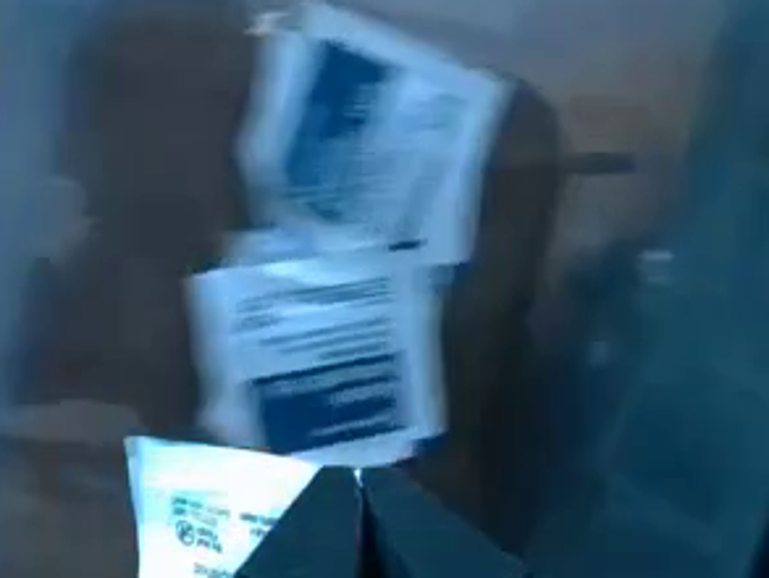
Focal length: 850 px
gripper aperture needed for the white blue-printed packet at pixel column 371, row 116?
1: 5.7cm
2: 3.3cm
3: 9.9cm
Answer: 1
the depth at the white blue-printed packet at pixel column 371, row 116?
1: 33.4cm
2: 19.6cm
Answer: 2
